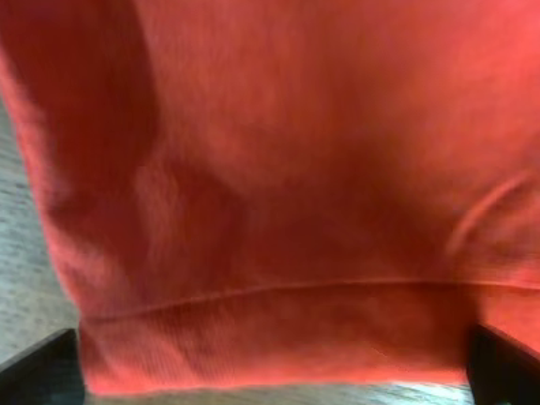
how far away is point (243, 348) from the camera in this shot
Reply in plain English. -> Seen from the camera, point (243, 348) lies at a depth of 9.5cm.
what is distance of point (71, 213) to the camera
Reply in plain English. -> Point (71, 213) sits 9.3cm from the camera.
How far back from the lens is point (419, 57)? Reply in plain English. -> Relative to the camera, point (419, 57) sits at a depth of 9.1cm.
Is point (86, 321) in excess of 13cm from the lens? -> No.
